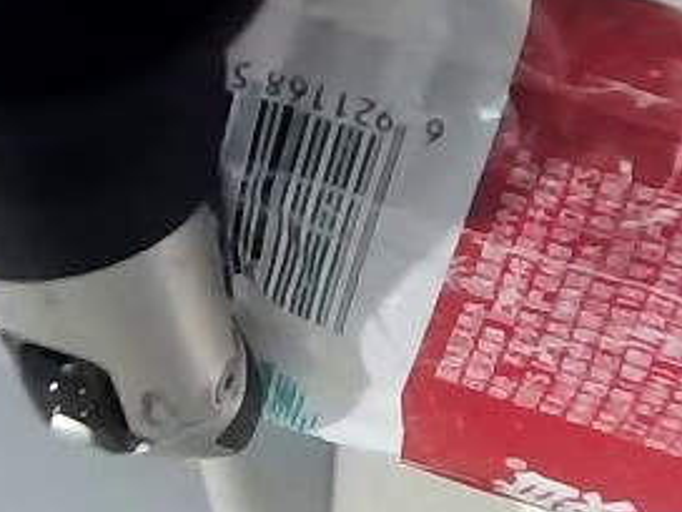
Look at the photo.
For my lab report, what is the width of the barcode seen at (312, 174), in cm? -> 1.5
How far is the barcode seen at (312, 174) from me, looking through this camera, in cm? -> 8.0
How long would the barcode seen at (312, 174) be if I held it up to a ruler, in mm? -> 22
